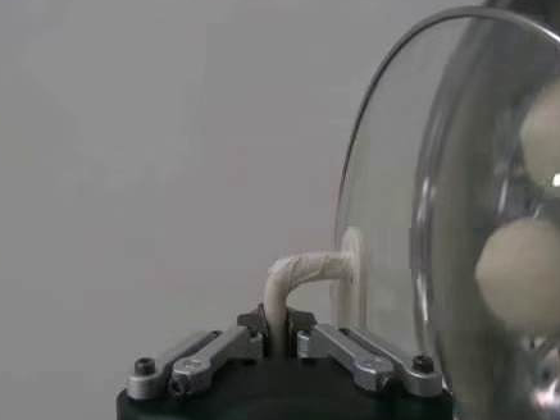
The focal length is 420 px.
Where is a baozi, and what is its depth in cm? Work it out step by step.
Location: (529, 275)
Endpoints: (532, 218), (532, 336)
Size in pixels = 336 - 218 = 118 px
Physical size: about 7.6 cm
Depth = focal length * physical size / size in pixels = 420 * 7.6 / 118 = 27.1 cm
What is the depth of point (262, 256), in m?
0.553
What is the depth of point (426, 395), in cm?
14.5
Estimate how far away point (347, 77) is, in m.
0.558
